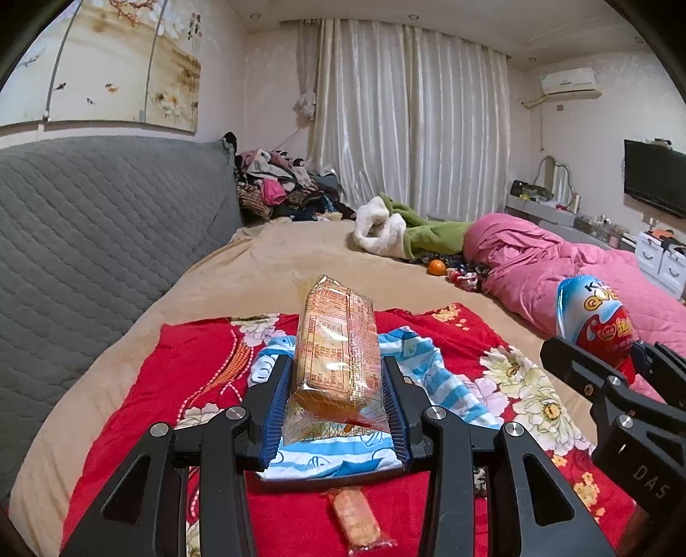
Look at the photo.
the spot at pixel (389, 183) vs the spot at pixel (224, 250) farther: the spot at pixel (389, 183)
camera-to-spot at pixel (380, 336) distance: 0.5 meters
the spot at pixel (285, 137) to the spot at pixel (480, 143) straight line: 2.1 meters
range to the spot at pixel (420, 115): 2.1 meters
